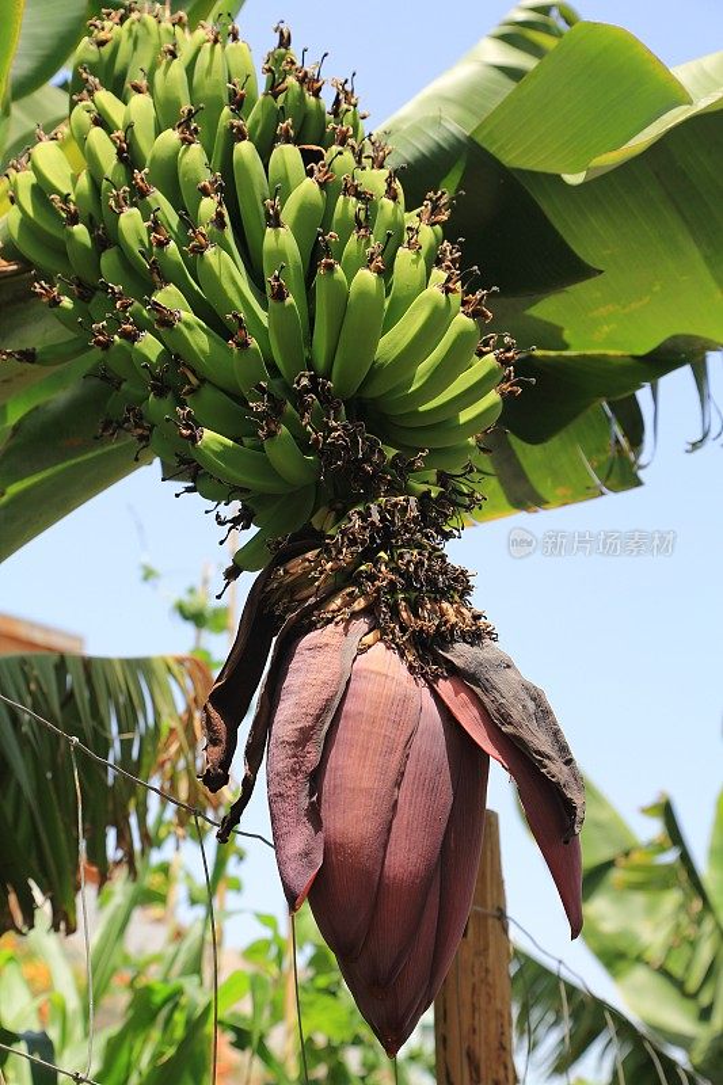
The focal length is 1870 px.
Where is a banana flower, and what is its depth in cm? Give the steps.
Location: (391, 794)
Opposite edges: (261, 578), (460, 936)
Size in the image = √((460 - 261)² + (936 - 578)²) = 410 px
True size ≈ 25.8 cm
Distance from the camera = focal length · true size / size in the image = 1870 · 25.8 / 410 = 117.7 cm
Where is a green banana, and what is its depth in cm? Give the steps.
Location: (251, 194)
Opposite edges: (243, 124), (259, 277)
Size in the image = √((259 - 243)² + (277 - 124)²) = 154 px
True size ≈ 11.5 cm
Distance from the camera = focal length · true size / size in the image = 1870 · 11.5 / 154 = 139.6 cm
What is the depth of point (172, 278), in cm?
137.1
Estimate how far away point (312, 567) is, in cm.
127.3
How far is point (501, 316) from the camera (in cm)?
180.6
